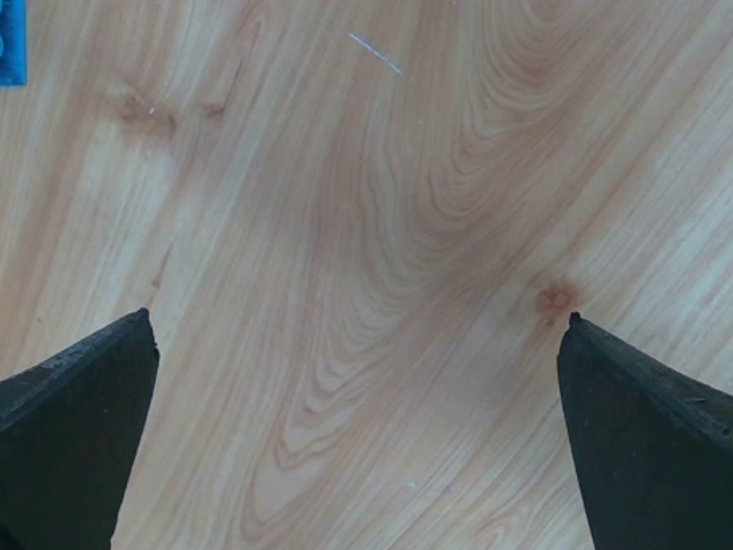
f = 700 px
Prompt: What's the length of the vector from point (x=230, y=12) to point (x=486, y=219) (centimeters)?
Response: I'd say 11.7cm.

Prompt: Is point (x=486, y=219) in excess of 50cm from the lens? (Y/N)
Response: N

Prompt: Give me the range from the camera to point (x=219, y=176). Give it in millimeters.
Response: Estimated at 265mm.

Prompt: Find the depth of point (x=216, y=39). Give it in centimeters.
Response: Depth: 25.0cm.

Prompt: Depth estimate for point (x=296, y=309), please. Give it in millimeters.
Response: Approximately 271mm.

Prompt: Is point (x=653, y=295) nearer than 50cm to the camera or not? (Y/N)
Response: Y

